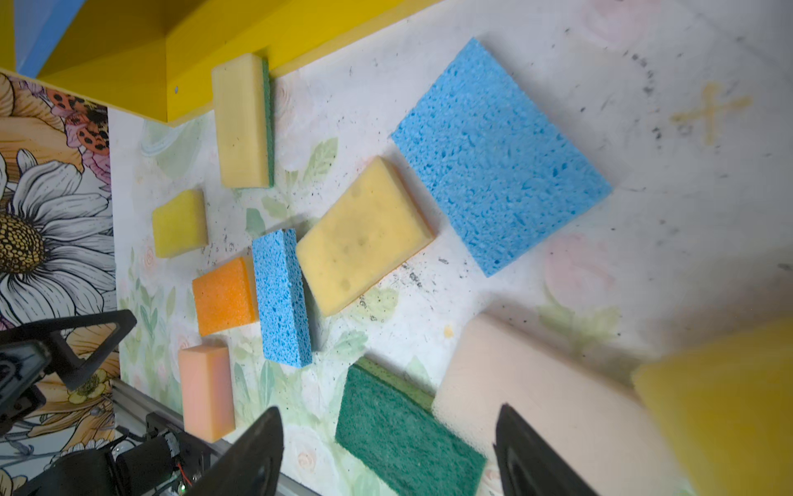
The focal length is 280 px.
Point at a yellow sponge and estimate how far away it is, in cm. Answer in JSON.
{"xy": [180, 218], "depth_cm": 37.7}
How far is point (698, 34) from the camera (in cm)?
13.4
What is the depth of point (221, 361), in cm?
34.9
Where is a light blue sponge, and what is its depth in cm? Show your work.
Position in the image: (510, 181)
Endpoints: (424, 95), (551, 233)
Apparent size = sqrt((551 - 424)^2 + (233 - 95)^2) = 188 px
Actual size: about 12.0 cm
Depth = focal length * actual size / apparent size = 280 * 12.0 / 188 = 17.9 cm
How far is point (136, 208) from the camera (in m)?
0.502
